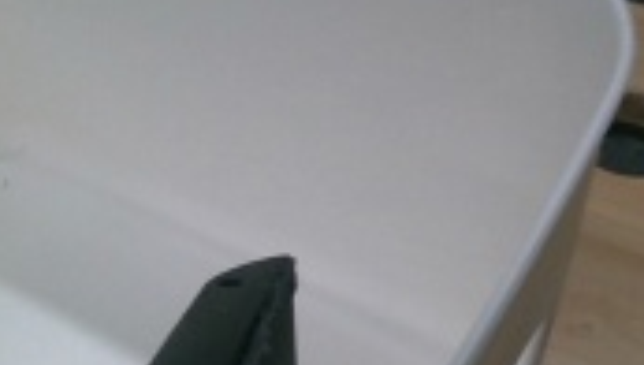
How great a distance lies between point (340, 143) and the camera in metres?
0.224

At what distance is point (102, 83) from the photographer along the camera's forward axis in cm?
27.2

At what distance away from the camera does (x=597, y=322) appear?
0.260m

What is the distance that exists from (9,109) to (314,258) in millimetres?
127

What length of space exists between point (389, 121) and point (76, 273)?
13.6 cm

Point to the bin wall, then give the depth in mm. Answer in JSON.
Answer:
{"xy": [511, 314], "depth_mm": 103}

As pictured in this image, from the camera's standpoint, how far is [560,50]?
15.4 cm

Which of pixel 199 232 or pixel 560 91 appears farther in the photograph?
pixel 199 232

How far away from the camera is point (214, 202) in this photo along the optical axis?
0.924 feet

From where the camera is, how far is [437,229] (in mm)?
217

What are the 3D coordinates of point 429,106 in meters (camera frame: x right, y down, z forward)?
(0.026, -0.018, 0.193)

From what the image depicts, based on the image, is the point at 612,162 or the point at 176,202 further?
the point at 612,162

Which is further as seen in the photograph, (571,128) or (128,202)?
(128,202)

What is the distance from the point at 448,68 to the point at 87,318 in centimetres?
15.5

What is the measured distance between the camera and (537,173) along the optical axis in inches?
6.92

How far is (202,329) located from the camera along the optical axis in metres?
0.083

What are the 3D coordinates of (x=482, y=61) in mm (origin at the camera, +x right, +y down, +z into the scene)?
(35, -26, 174)

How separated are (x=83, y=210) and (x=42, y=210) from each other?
0.016 meters
